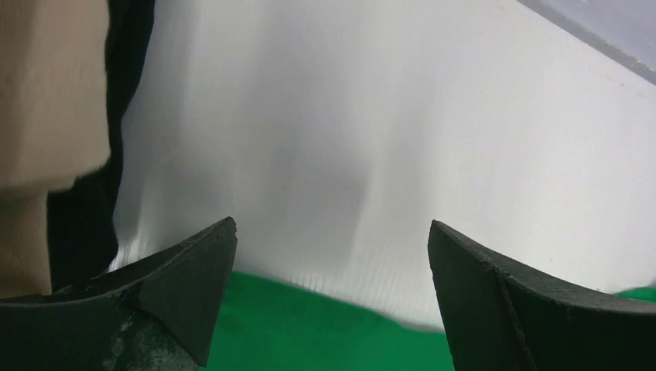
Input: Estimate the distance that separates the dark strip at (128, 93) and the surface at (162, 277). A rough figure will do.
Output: around 10 centimeters
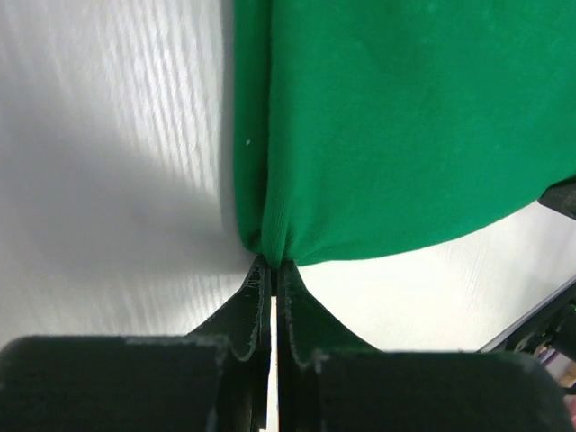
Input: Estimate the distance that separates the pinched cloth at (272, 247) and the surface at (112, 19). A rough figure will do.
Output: around 8 centimeters
